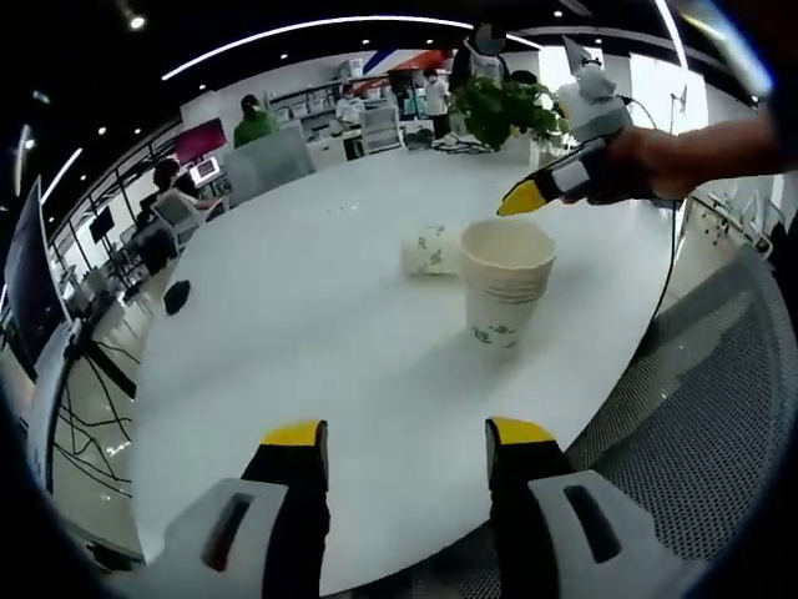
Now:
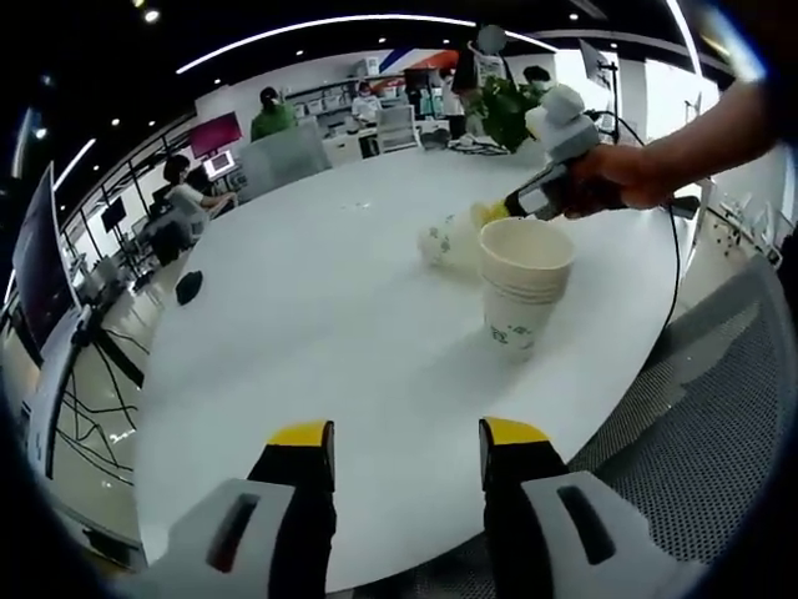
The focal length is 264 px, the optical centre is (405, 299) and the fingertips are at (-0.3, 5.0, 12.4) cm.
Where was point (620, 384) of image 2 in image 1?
[609, 378]
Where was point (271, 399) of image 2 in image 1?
[261, 402]
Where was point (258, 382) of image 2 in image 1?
[248, 386]
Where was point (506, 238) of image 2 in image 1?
[485, 240]
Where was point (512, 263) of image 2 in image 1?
[491, 264]
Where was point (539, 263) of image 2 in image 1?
[518, 263]
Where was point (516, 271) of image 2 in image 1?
[496, 272]
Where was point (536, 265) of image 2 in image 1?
[516, 264]
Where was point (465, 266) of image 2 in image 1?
[449, 272]
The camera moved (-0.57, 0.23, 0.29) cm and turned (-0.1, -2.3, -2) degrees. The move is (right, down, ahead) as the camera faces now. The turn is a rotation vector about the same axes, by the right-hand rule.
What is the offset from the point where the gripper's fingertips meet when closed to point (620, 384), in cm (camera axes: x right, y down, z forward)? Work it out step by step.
Same point in image 1: (609, 378)
Lens distortion: too large to triangulate
Depth ≈ 17.8 cm
Right of the camera ≈ 20.3 cm
Down from the camera ≈ 8.0 cm
From the fingertips = (right, down, depth) − fingertips = (20.3, 8.0, 17.8) − (-0.3, 5.0, 12.4) = (20.6, 3.0, 5.4) cm
Is that point where the fingertips would close? no
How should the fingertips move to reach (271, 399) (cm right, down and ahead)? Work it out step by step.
Same point in image 1: (261, 402)
Lens distortion: too large to triangulate
Depth ≈ 22.9 cm
Right of the camera ≈ -13.7 cm
Down from the camera ≈ 10.1 cm
From the fingertips = (right, down, depth) − fingertips = (-13.7, 10.1, 22.9) − (-0.3, 5.0, 12.4) = (-13.4, 5.1, 10.5) cm
Is that point where the fingertips would close? no
